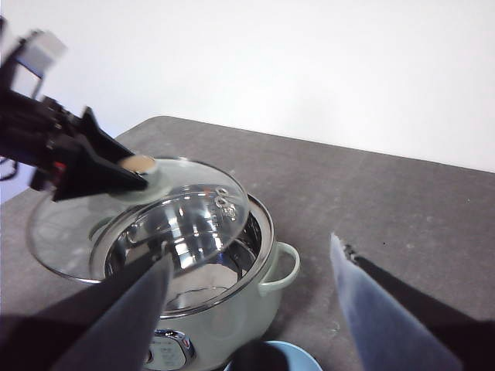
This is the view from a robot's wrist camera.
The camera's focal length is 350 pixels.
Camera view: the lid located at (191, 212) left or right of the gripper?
left
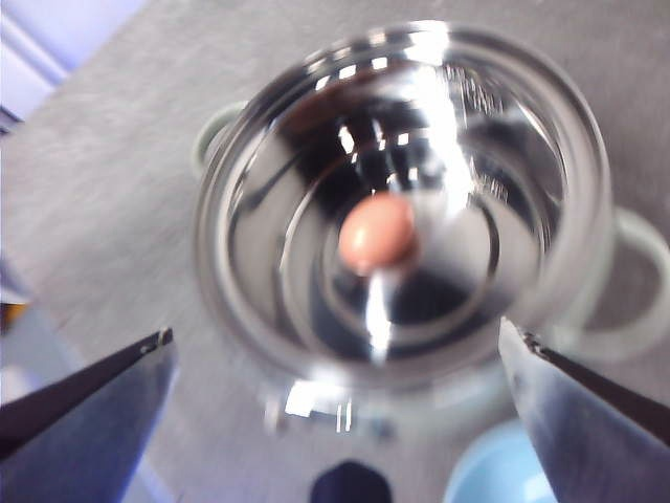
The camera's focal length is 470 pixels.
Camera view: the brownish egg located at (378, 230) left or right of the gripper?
right
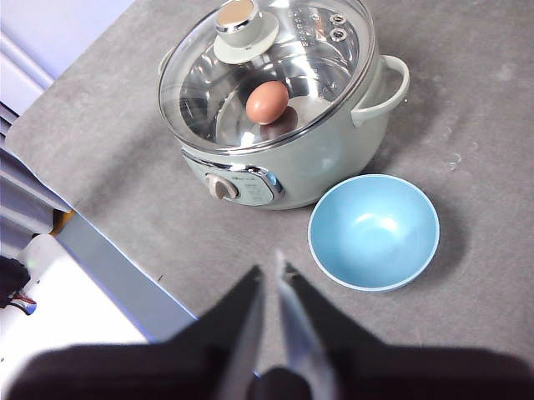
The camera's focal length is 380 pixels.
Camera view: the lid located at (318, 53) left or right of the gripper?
right
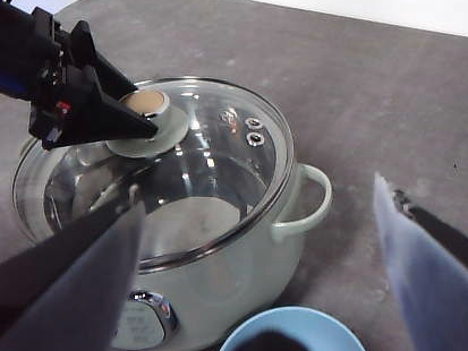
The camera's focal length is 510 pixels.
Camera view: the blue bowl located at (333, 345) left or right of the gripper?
right
